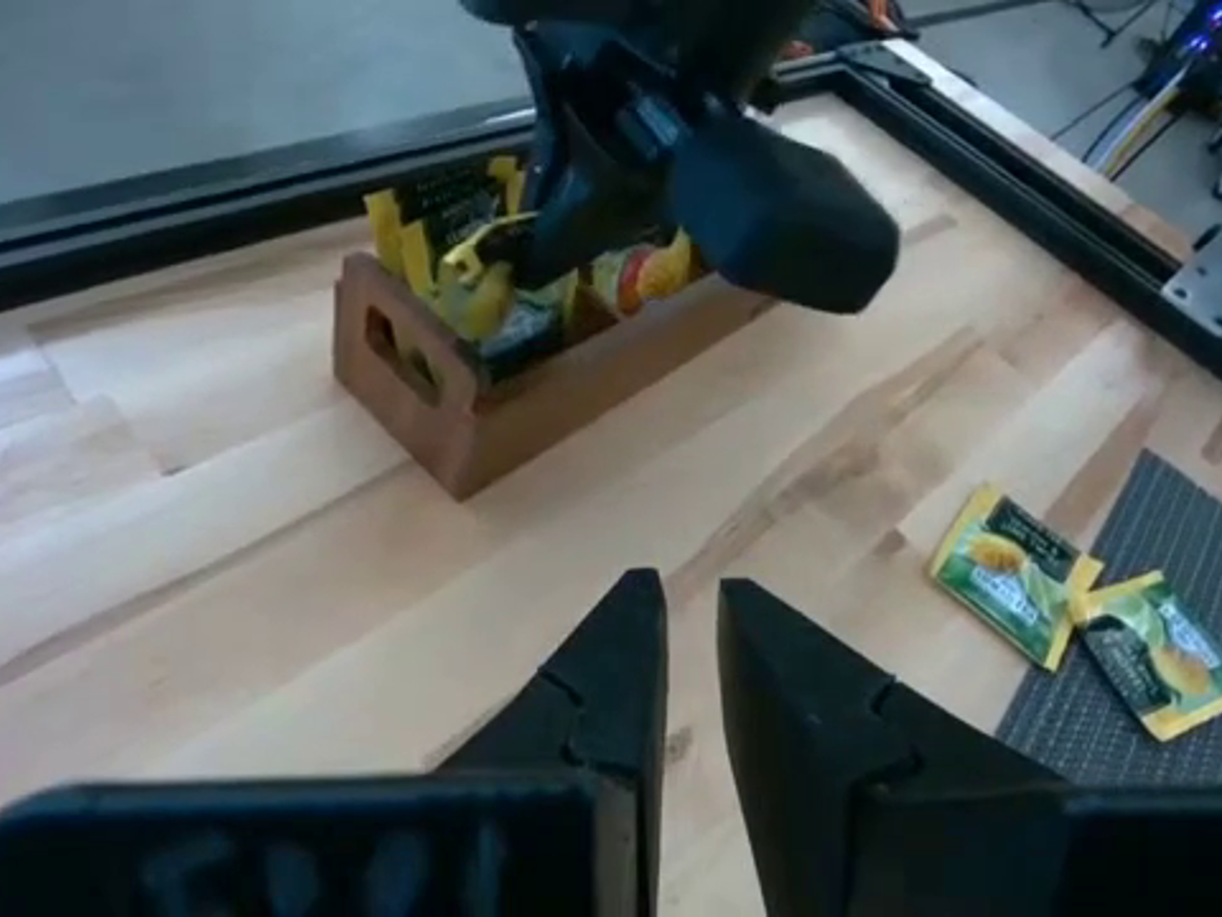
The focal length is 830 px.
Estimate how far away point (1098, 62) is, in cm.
355.0
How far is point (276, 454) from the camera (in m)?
0.299
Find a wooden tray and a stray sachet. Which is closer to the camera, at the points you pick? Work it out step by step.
Wooden tray: pixel (469, 424), depth: about 28.2 cm
Stray sachet: pixel (1011, 569), depth: about 36.5 cm
Depths: 28.2 < 36.5
Answer: wooden tray
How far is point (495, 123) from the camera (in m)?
0.445
